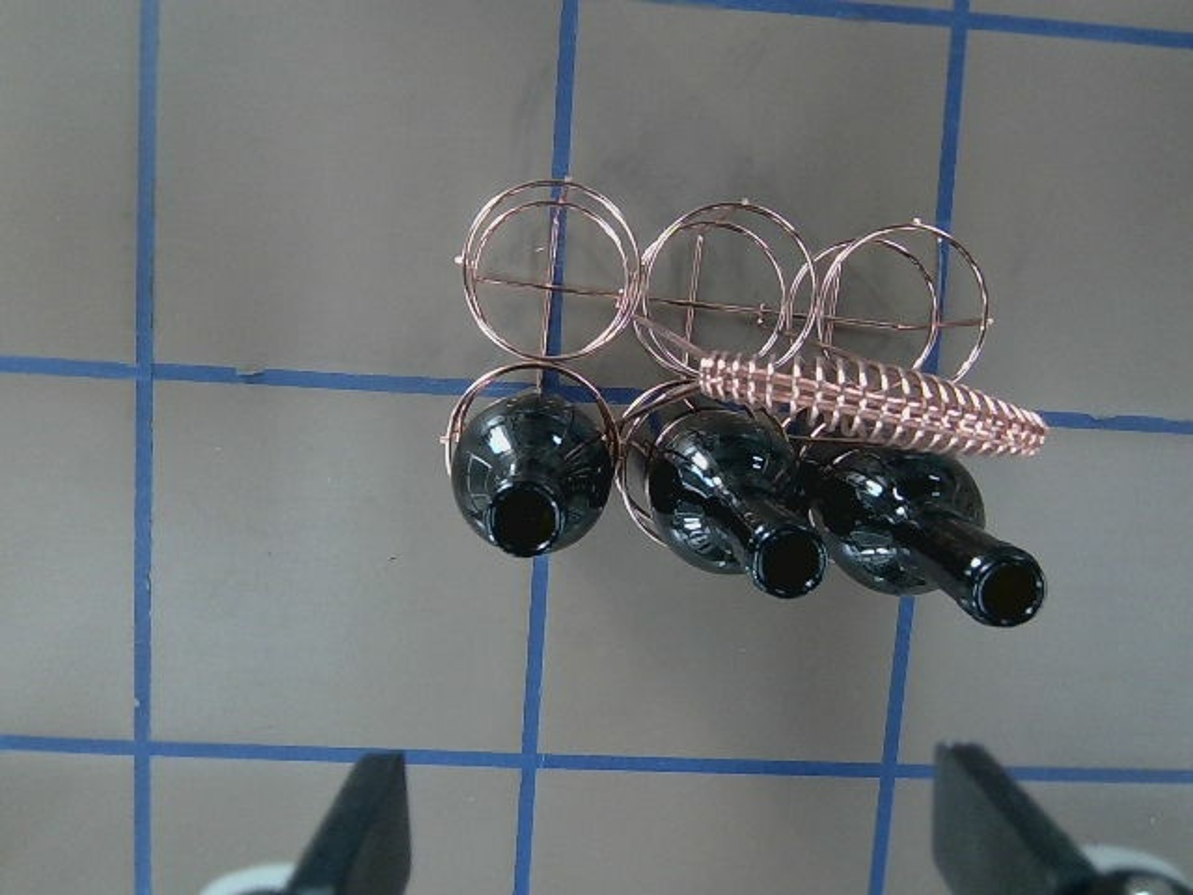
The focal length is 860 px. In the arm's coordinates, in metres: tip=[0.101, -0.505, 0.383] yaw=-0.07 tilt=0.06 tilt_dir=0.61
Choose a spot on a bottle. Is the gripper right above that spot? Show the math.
Bottle: pixel (532, 461)
Where the gripper would land: (593, 507)
Offset right in the image ≈ -0.030 m
Offset up in the image ≈ 0.044 m
Image right, in the arm's axes = (cos(yaw), sin(yaw)) = (cos(-0.07), sin(-0.07)) = (0.998, -0.070)
Image up, in the arm's axes = (-sin(yaw), cos(yaw)) = (0.070, 0.998)
Move = offset right · image right + offset up · image up = -0.030 · (0.998, -0.070) + 0.044 · (0.070, 0.998) = (-0.027, 0.046) m
New position = tip + move = (0.101, -0.505) + (-0.027, 0.046) = (0.074, -0.459) m
Distance to move = √((-0.027)² + 0.046²) = 0.053 m
Lined up (within 0.02 m)? 0.053 ≥ 0.02, so no
